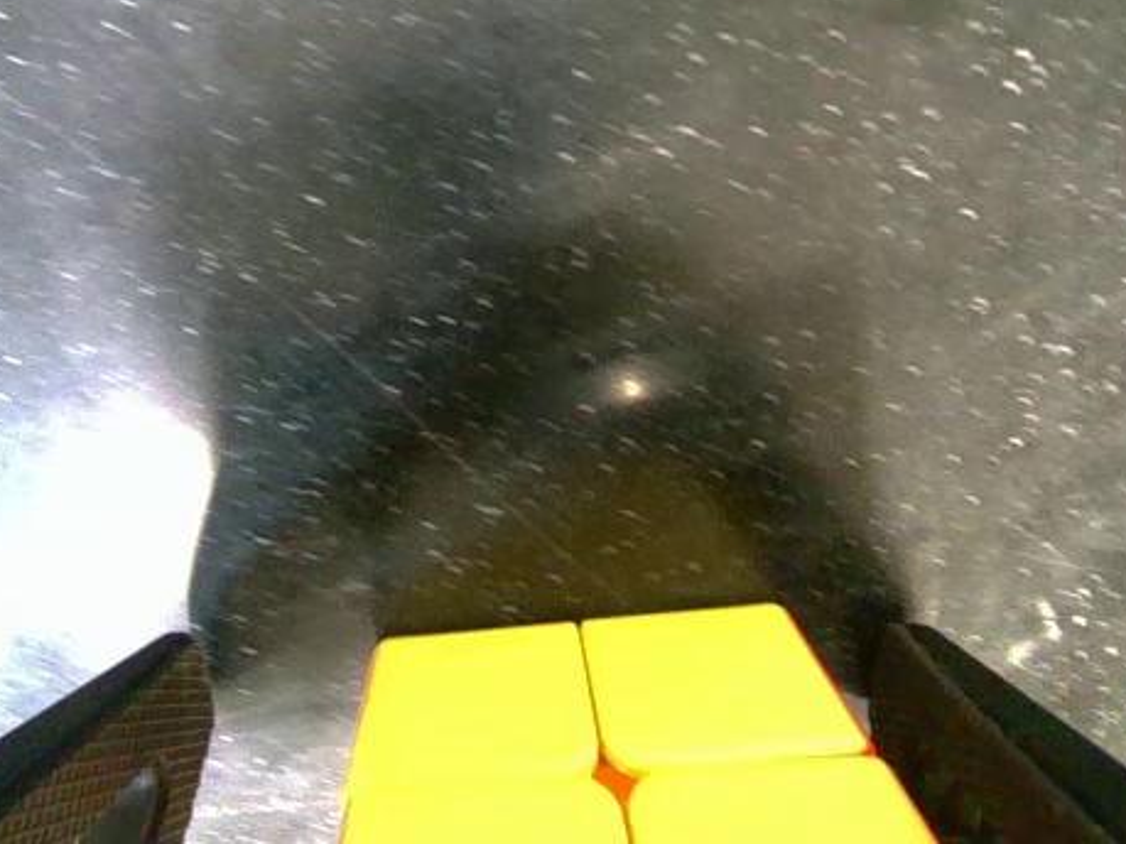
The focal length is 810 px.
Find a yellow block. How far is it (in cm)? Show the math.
Position in the image: (715, 693)
Edges: (595, 699), (825, 677)
Apparent size = √((825 − 595)² + (699 − 677)²) = 231 px
Physical size ≈ 2.5 cm
Depth = focal length × physical size ÷ apparent size = 810 × 2.5 ÷ 231 = 8.8 cm
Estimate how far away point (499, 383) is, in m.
0.09
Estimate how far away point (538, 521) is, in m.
0.10
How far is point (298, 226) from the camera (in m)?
0.09
